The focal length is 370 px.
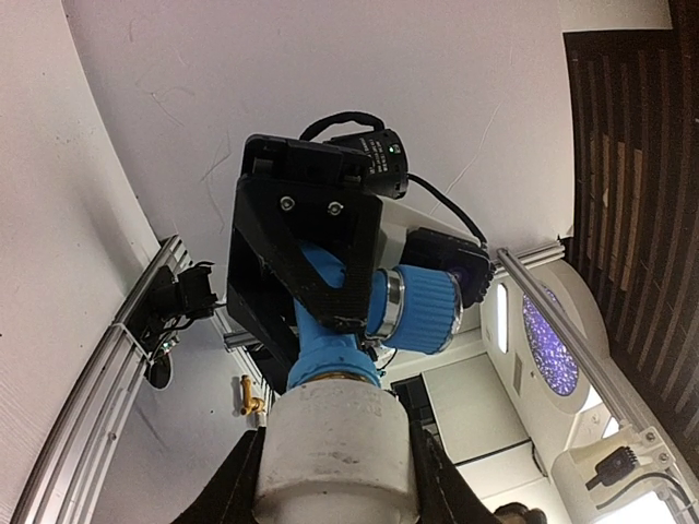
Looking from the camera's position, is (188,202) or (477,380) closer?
(188,202)

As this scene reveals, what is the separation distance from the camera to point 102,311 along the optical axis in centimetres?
50.4

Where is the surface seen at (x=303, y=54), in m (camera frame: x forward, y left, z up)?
(0.618, 0.069, 0.372)

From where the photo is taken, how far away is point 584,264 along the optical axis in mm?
2432

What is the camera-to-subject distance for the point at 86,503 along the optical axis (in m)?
0.317

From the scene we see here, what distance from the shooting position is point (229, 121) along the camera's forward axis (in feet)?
2.194

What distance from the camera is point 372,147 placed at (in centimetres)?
25.1

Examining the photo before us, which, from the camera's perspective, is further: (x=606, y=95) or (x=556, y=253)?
(x=606, y=95)

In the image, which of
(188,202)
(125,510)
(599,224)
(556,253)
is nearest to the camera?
(125,510)

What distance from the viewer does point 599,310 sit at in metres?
2.306

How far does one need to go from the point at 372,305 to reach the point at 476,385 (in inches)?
232.01

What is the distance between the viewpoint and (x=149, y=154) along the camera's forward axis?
67.5 centimetres

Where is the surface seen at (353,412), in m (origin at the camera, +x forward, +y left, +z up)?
(0.079, -0.003, -0.035)

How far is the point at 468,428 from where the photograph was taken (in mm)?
4788

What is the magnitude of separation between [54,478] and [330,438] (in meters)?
0.457

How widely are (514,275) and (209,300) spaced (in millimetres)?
639

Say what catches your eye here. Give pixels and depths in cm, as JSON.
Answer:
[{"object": "faucet", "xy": [328, 338], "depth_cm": 11.2}, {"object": "fitting", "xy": [336, 442], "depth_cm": 7.2}]

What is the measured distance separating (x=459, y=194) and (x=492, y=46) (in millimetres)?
326
